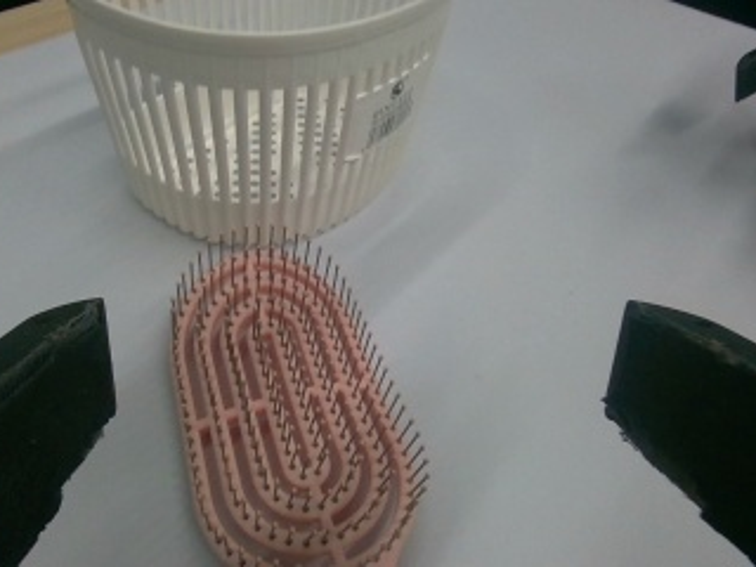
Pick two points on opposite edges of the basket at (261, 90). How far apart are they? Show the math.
True size: about 12.5 cm
Edges: (107, 120), (412, 120)
Size in pixels = 412 - 107 = 305 px
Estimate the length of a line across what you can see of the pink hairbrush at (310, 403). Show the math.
True size: about 7.8 cm
Edges: (183, 423), (393, 391)
Size in pixels = sqrt((393 - 183)^2 + (423 - 391)^2) = 212 px
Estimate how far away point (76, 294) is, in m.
0.213
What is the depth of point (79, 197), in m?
0.246
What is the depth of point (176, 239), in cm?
23.4
